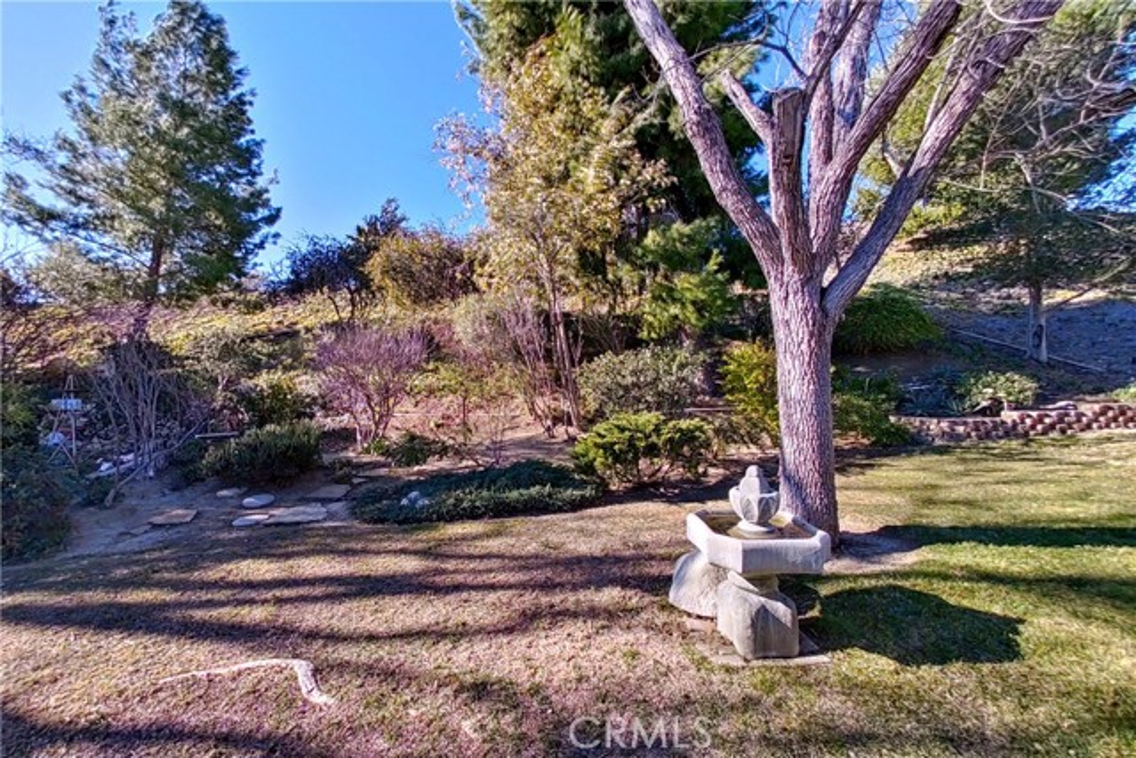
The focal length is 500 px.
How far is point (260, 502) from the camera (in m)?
4.82
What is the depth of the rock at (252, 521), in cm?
429.7
